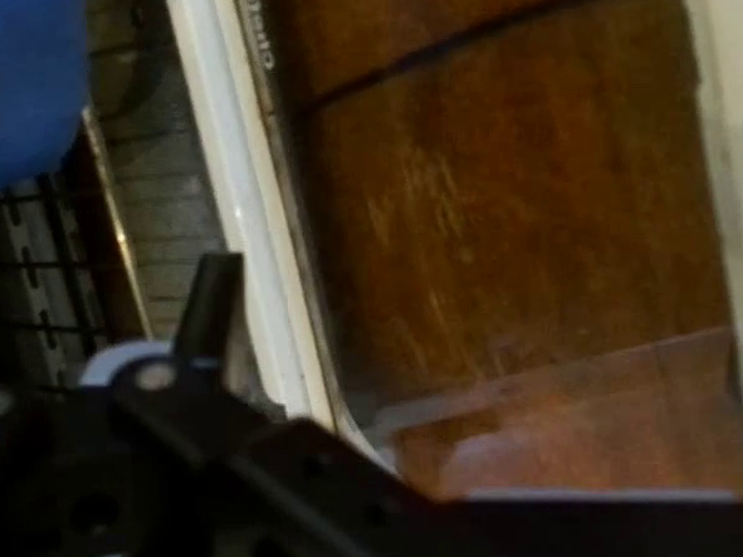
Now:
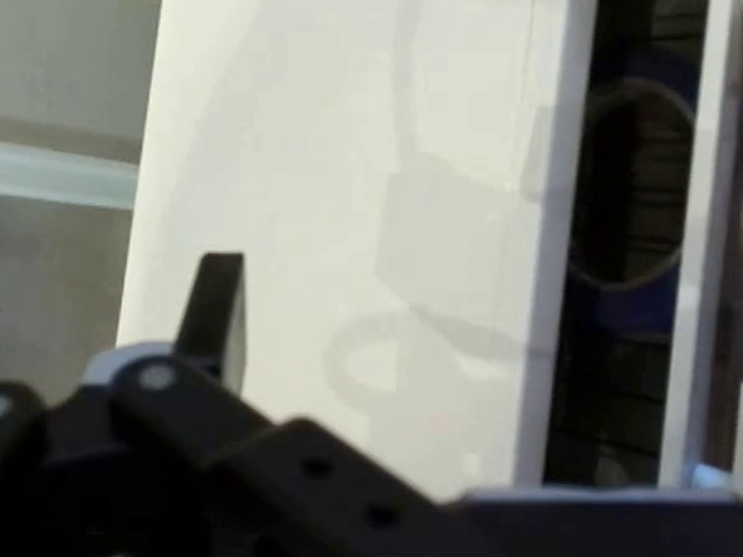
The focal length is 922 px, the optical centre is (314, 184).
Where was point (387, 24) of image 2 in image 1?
out of view
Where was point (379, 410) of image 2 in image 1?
out of view
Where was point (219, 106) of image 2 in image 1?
out of view
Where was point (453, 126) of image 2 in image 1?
out of view
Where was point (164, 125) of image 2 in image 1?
out of view
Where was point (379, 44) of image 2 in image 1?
out of view
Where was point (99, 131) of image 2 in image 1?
out of view
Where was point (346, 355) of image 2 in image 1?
out of view
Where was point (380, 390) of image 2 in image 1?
out of view
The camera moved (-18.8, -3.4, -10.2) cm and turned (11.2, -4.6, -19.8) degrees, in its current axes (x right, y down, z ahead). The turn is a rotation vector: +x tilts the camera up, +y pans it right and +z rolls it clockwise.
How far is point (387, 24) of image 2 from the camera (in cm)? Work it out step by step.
Same point in image 1: out of view, so can't triangulate
Depth ~ 29.6 cm
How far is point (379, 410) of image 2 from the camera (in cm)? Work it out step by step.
Same point in image 1: out of view, so can't triangulate
Depth ~ 27.7 cm
